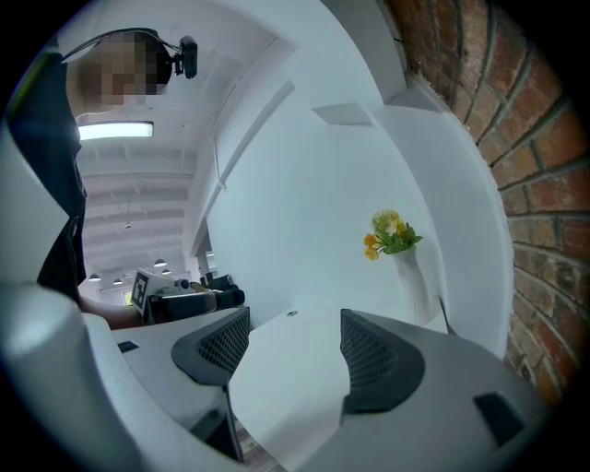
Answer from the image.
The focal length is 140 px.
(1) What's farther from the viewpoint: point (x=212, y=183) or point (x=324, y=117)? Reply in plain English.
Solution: Point (x=212, y=183) is further away.
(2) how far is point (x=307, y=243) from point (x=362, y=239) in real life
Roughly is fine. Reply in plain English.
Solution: Looks like 11 in.
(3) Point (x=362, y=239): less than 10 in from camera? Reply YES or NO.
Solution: NO
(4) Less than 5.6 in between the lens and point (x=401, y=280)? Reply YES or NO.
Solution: NO
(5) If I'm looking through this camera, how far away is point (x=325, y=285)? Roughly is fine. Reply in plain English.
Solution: Maybe 27 in.
